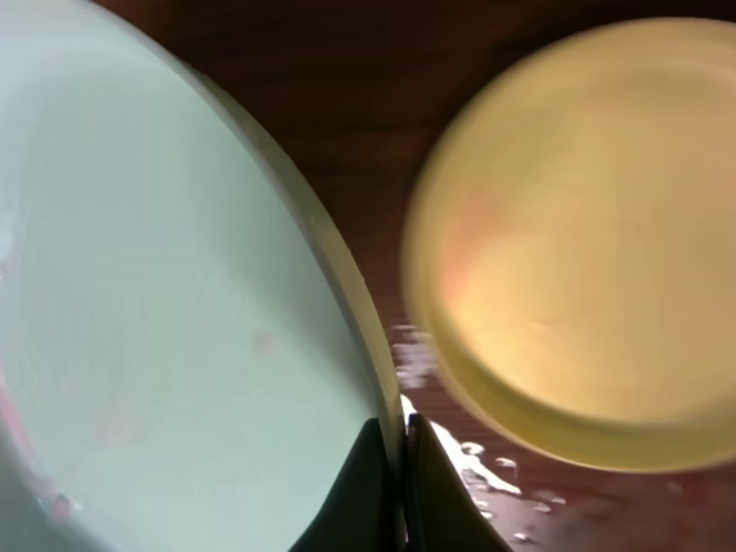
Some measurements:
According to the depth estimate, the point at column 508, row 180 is 220 millimeters from the camera.
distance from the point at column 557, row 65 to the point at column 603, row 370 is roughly 139 millimeters
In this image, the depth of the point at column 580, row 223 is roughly 218 millimeters.
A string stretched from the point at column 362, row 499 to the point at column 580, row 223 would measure 189 millimeters.
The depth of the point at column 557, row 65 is 199 millimeters.
